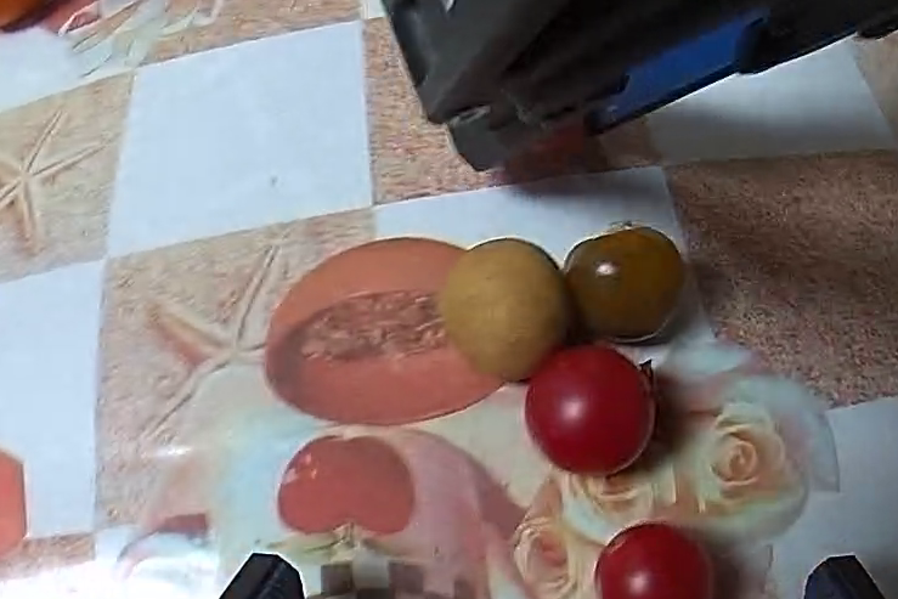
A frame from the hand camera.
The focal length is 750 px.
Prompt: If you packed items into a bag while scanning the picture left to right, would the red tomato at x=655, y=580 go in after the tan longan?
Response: Yes

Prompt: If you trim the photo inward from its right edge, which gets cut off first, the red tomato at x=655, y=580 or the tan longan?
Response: The red tomato

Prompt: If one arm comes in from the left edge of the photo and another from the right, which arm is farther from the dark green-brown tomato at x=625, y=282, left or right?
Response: Left

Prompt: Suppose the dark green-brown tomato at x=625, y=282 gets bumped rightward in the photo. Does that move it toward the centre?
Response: No

